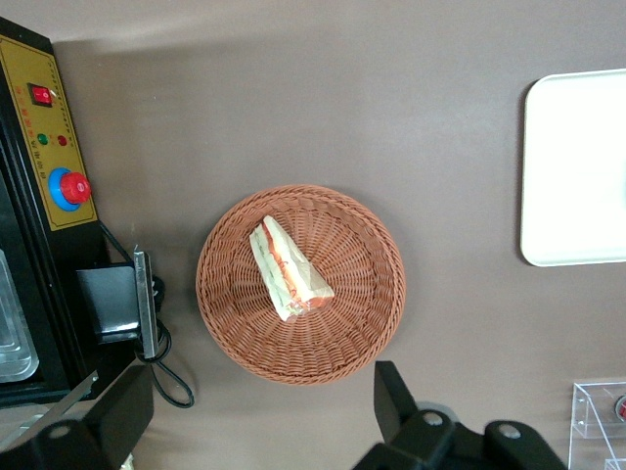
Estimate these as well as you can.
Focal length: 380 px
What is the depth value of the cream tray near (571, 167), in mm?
528 millimetres

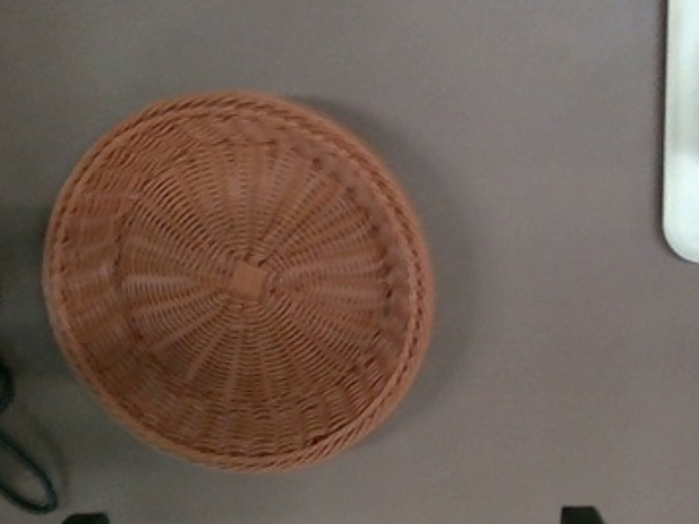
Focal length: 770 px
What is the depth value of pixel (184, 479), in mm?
689 millimetres

